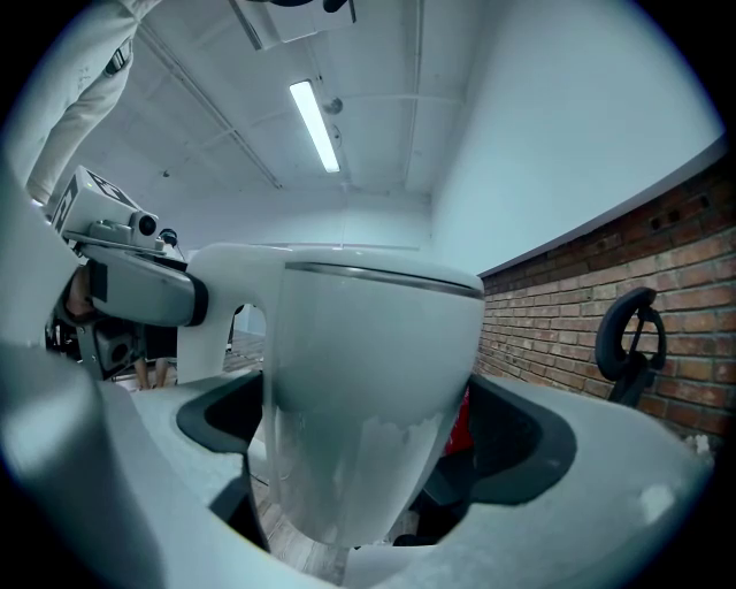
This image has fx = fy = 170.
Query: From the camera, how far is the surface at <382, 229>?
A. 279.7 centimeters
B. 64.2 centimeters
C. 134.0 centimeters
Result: A
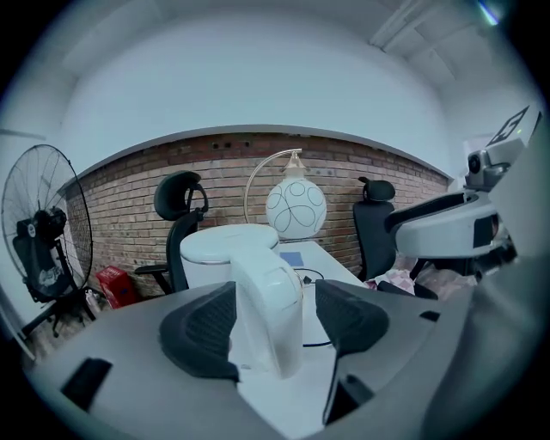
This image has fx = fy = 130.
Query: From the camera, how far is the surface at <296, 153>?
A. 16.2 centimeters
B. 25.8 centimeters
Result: B
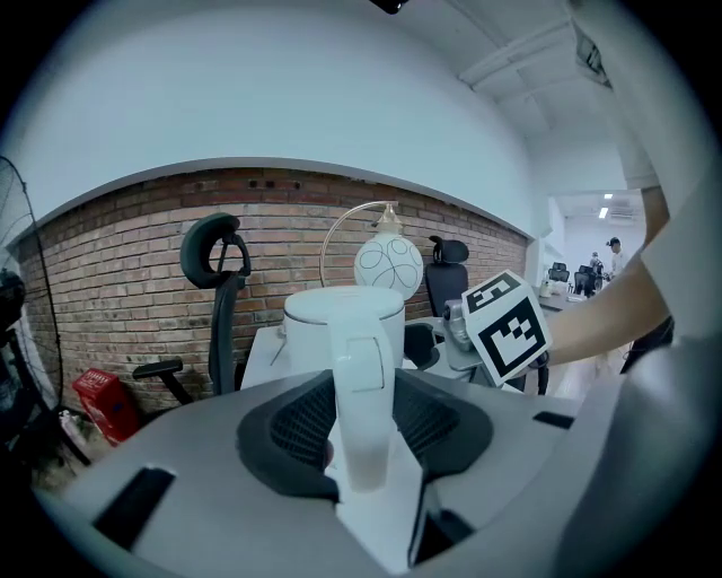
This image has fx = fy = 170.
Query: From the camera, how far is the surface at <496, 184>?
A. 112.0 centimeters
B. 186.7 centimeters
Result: A
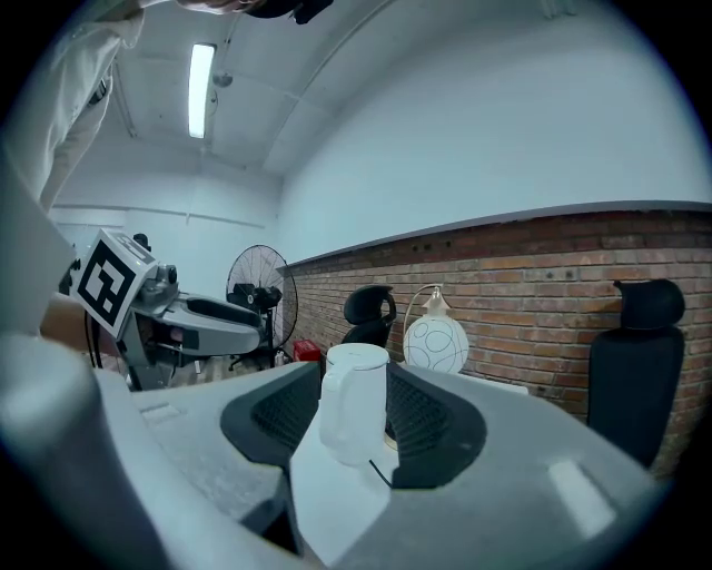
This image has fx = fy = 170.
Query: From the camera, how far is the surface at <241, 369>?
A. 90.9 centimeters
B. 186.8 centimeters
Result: B
